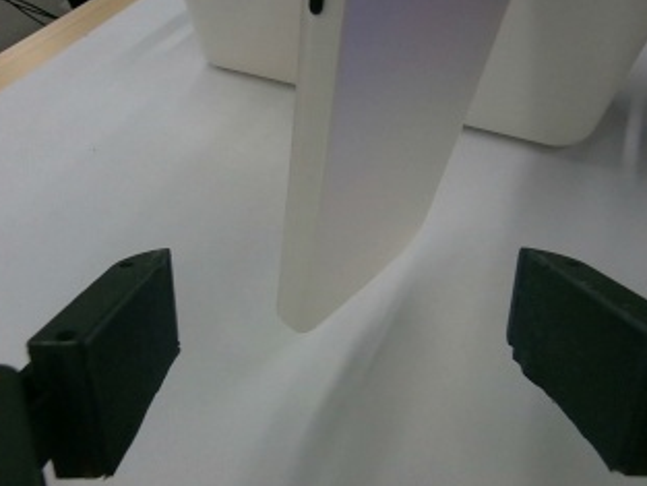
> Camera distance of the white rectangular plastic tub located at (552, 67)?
Approx. 222 mm
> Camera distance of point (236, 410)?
Approx. 174 mm
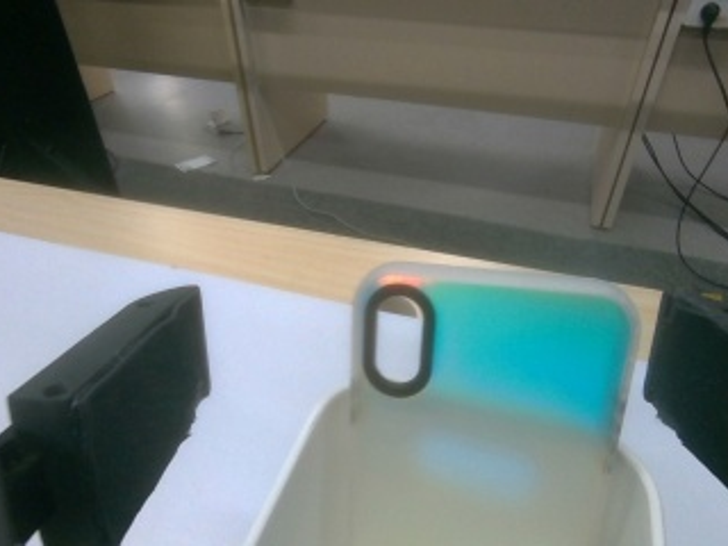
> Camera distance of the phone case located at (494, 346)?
Approx. 132 mm
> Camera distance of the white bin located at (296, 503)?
Approx. 142 mm
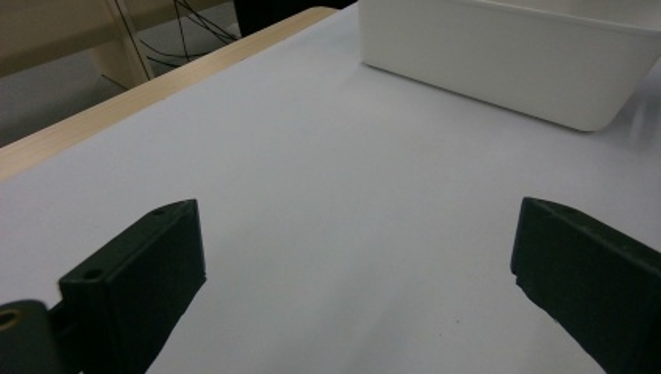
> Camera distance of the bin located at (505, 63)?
Approx. 309 mm
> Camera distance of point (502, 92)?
Approx. 326 mm
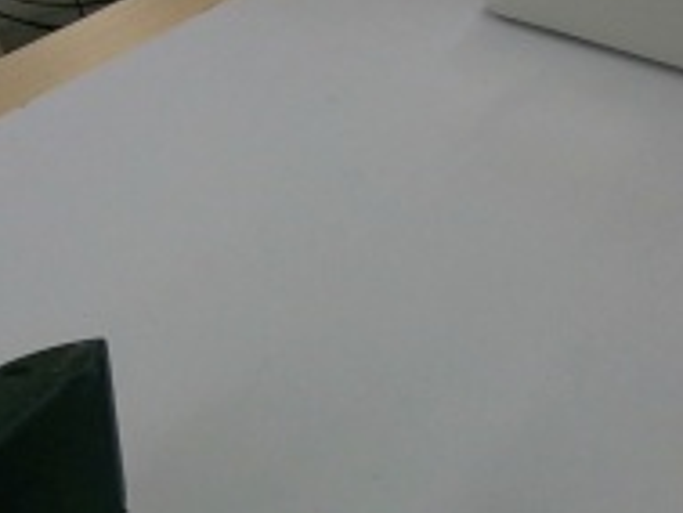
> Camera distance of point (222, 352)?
Approx. 260 mm
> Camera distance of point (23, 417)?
Approx. 77 mm
